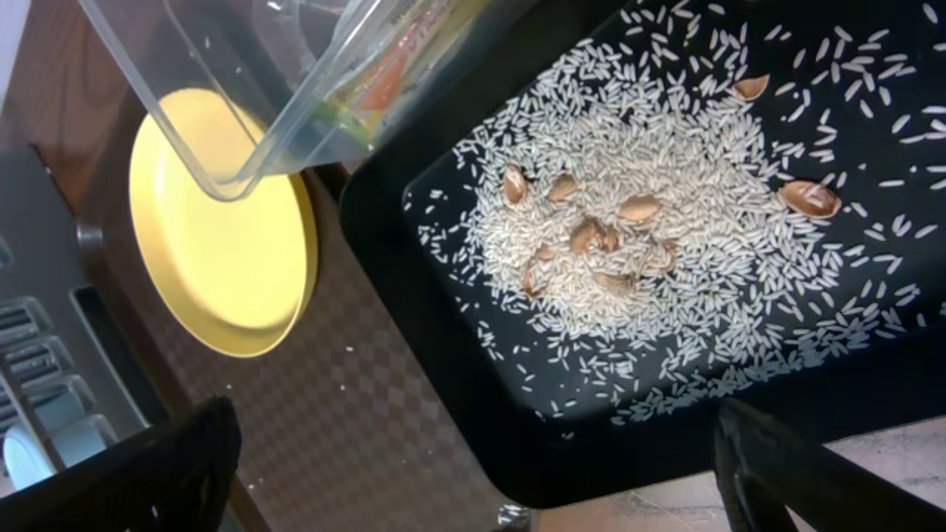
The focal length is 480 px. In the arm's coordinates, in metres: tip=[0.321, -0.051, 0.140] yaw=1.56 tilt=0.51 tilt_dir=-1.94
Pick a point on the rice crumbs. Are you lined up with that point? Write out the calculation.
Rice crumbs: pixel (636, 251)
Going straight down, the gripper lands at: (616, 269)
Gap right in the picture: about 0.008 m
Gap up in the picture: about 0.009 m
Picture right, in the arm's axes = (cos(yaw), sin(yaw)) = (cos(1.56), sin(1.56)) = (0.011, 1.000)
Picture up, in the arm's axes = (-sin(yaw), cos(yaw)) = (-1.000, 0.011)
Move = gap right * picture right + gap up * picture up = 0.008 * (0.011, 1.000) + 0.009 * (-1.000, 0.011) = (-0.009, 0.008) m
Target = tip + move = (0.321, -0.051) + (-0.009, 0.008) = (0.312, -0.043) m
Distance to move = sqrt((-0.009)^2 + 0.008^2) = 0.012 m
Lined up (within 0.02 m)? 0.012 < 0.02, so yes
